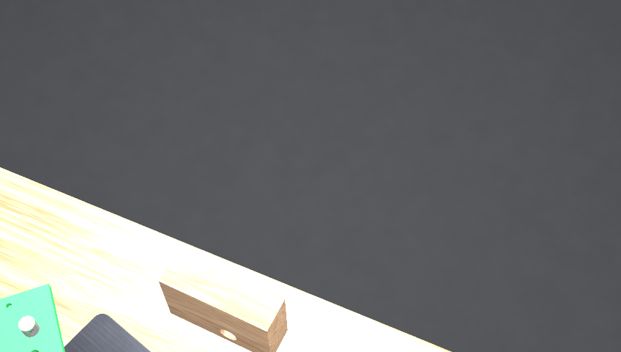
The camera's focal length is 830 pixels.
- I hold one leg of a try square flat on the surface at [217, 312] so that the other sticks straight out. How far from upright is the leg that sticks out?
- Around 90 degrees
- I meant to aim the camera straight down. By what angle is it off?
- Around 32 degrees
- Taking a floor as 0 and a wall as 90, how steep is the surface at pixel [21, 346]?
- Around 0 degrees
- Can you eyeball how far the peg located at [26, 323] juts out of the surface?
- Around 1.6 cm
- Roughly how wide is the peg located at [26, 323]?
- Around 1.7 cm
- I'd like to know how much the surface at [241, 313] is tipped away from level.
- Around 0 degrees
